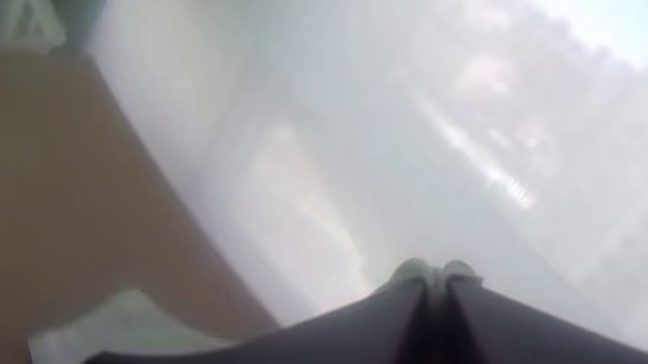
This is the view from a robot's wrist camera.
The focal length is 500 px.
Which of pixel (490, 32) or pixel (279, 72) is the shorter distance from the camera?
Pixel (490, 32)
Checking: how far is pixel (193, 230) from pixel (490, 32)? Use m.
Approx. 0.499 m
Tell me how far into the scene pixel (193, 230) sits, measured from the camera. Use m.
Approx. 0.690 m
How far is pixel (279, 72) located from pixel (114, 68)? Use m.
Approx. 0.614 m
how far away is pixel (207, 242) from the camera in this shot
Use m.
Approx. 0.688 m
